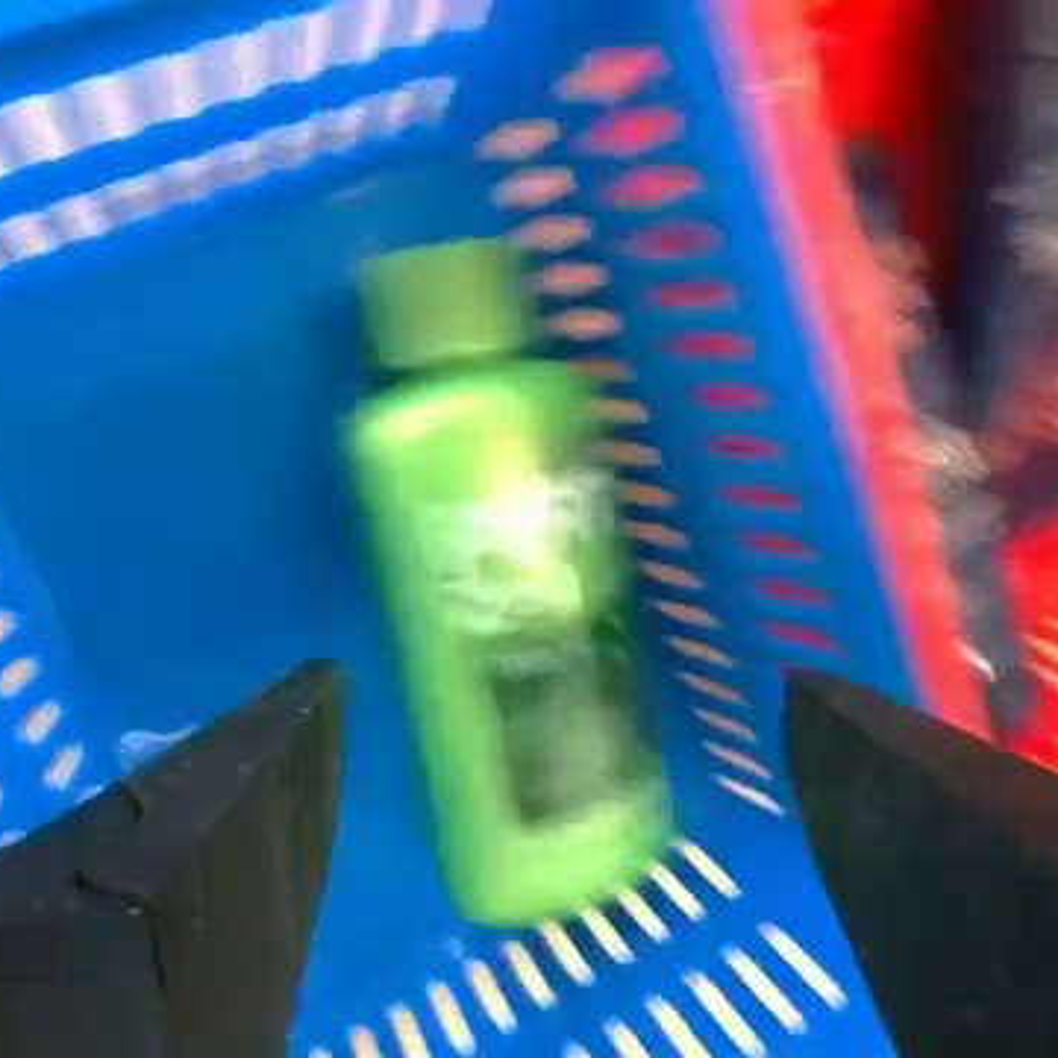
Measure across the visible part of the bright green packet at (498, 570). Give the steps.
True size ~ 9.7 cm
Edges: (435, 243), (565, 916)
Size in pixels = sqrt((565 - 435)**2 + (916 - 243)**2) = 685 px
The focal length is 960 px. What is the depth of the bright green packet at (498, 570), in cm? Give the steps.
Distance from the camera = focal length * true size / size in pixels = 960 * 9.7 / 685 = 13.6 cm
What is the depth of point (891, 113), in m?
0.162
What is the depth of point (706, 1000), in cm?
13.8
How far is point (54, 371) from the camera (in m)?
0.132
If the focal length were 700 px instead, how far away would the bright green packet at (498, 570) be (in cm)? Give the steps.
Distance from the camera = focal length * true size / size in pixels = 700 * 9.7 / 685 = 9.9 cm
